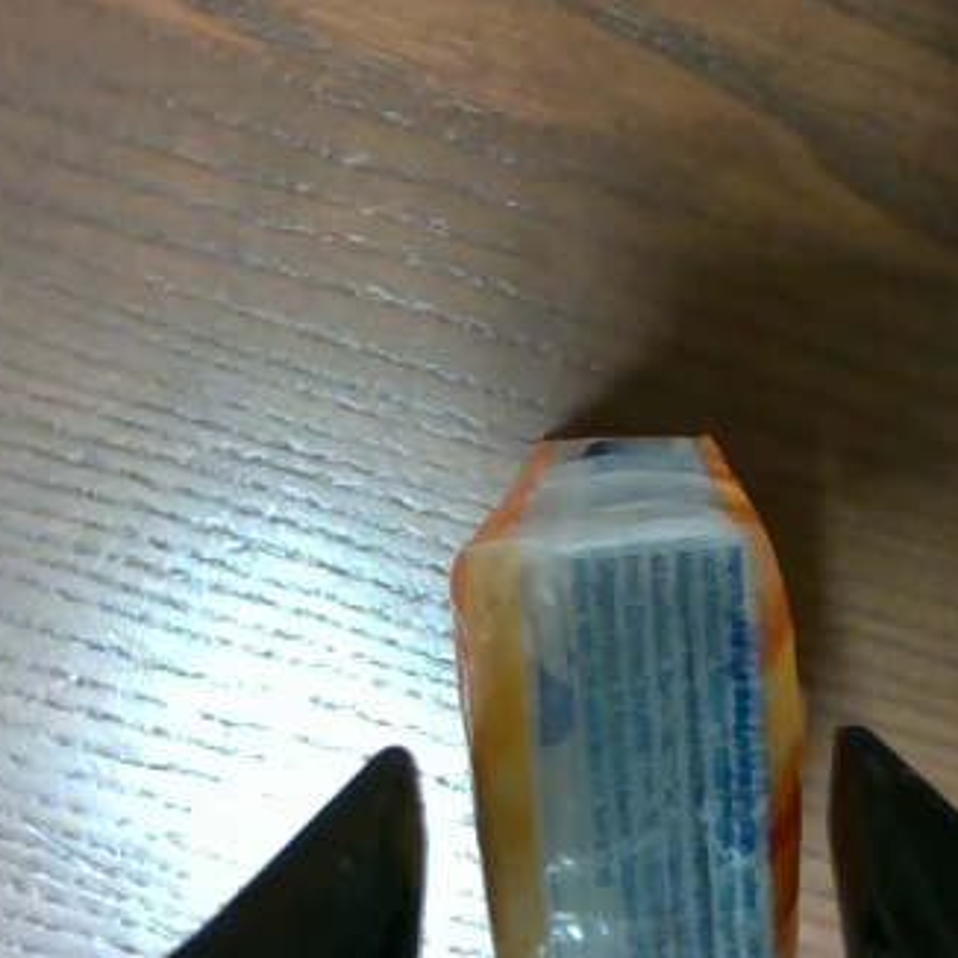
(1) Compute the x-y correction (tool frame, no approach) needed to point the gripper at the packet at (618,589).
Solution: right by 1 mm and up by 32 mm
